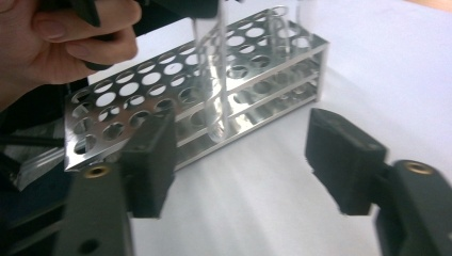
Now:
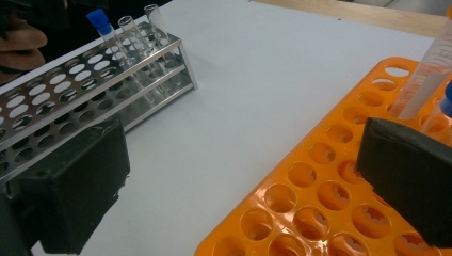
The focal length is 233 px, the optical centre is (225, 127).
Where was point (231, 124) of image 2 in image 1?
hidden
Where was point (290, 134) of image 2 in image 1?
out of view
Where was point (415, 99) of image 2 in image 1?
out of view
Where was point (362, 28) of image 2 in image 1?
out of view
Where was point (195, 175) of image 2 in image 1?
[329, 222]
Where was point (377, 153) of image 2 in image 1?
on the gripper
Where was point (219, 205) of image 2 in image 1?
out of view
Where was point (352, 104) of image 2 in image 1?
out of view
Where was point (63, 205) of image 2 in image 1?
on the gripper
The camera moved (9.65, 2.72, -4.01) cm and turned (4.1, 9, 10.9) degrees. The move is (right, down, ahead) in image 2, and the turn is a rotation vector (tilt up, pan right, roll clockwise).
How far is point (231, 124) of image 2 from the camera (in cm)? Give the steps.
In image 1: hidden, so can't triangulate
Depth by eye: about 26.3 cm
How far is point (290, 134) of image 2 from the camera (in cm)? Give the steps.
In image 1: out of view, so can't triangulate
Depth by eye: about 23.8 cm
